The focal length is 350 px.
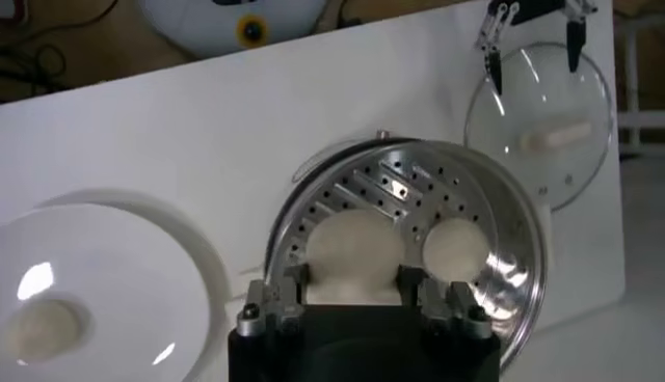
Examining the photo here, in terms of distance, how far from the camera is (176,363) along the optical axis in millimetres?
502

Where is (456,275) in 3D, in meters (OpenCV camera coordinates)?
(0.134, 0.090, 0.383)

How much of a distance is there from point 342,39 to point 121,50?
850 millimetres

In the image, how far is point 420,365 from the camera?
0.13 metres

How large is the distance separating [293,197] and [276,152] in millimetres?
168

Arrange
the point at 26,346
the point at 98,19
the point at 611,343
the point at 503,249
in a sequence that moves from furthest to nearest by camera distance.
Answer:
the point at 98,19, the point at 611,343, the point at 26,346, the point at 503,249

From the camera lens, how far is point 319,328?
0.15 m

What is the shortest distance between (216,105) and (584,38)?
48.5 centimetres

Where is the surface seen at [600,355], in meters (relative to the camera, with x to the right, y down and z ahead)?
(0.446, 0.271, 0.577)

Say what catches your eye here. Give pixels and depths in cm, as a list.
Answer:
- plate (105, 281): 47.7 cm

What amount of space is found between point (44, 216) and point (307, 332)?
18.04 inches

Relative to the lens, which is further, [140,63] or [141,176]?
[140,63]

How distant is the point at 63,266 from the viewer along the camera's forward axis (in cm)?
46.3

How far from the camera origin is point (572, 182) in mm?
618

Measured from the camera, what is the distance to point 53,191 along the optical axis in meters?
0.45

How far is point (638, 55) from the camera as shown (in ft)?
4.63

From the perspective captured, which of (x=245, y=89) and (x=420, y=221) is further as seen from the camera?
(x=245, y=89)

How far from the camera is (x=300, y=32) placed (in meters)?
0.94
